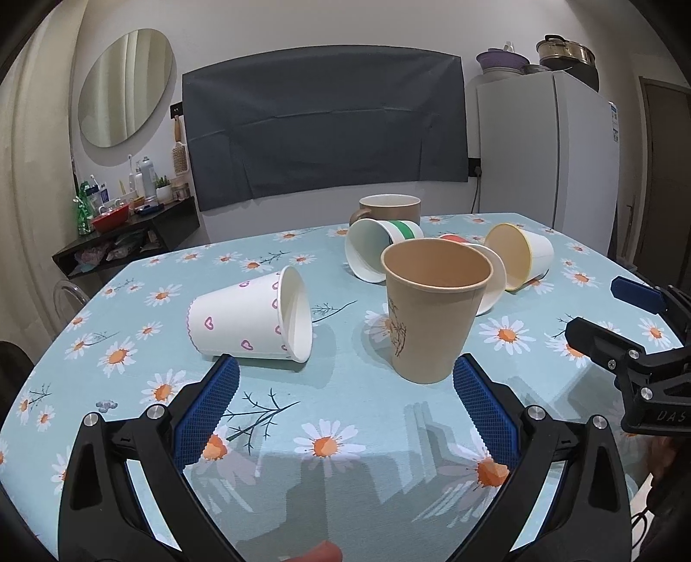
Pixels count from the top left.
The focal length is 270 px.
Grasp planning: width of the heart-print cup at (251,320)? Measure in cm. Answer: 5.8
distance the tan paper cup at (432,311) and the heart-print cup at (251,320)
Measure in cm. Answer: 11.6
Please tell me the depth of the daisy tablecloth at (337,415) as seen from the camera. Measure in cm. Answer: 15.7
